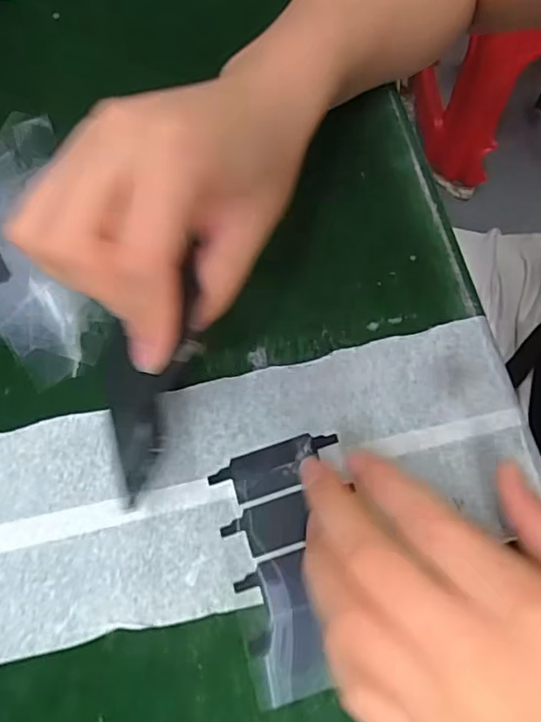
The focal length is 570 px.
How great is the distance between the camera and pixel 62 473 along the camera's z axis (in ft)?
0.858

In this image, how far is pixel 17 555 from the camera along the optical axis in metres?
0.254

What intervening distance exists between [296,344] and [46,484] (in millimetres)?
124

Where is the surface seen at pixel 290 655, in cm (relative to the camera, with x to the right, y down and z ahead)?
(0.8, 10.8, 23.1)

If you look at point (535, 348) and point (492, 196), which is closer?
point (535, 348)

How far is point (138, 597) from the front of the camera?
24.4cm

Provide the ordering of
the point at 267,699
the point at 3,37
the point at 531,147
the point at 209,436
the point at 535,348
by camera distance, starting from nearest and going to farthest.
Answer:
the point at 267,699
the point at 209,436
the point at 3,37
the point at 535,348
the point at 531,147

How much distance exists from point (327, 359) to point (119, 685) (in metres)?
0.149

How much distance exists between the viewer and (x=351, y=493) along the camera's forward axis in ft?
0.677

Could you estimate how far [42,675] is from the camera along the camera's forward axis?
240 mm

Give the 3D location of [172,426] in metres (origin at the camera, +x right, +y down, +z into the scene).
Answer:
(-0.043, 0.027, 0.262)

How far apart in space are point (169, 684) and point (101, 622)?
35 mm

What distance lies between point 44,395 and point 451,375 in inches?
7.27

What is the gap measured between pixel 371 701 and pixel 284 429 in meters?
0.102

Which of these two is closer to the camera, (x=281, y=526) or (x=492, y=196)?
(x=281, y=526)

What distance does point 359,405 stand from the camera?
254mm

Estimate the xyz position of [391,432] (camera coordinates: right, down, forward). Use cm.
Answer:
(5.2, 2.9, 24.9)

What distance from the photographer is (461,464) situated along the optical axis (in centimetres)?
24.3

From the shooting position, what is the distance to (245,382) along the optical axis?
26.3cm

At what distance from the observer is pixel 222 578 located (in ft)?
0.794

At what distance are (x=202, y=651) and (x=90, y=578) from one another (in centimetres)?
5.4

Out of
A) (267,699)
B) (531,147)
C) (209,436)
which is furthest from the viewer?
(531,147)
